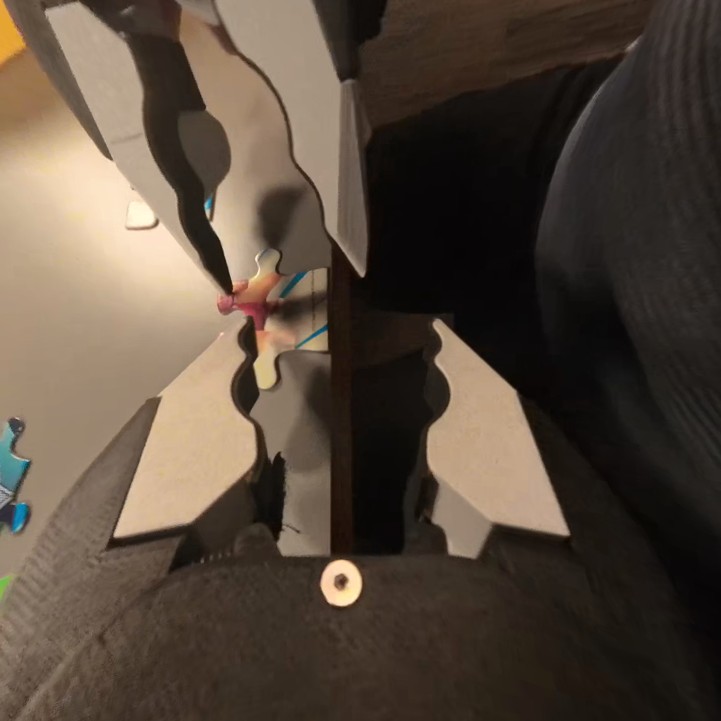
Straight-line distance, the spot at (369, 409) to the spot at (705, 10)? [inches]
~6.3 in.
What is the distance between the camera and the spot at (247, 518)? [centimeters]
~7.0 cm.
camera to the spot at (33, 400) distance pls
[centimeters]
~18.1 cm.
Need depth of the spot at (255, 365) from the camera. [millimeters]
~155 mm.
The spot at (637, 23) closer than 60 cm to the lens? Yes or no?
No.
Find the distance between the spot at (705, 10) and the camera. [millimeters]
~96 mm.
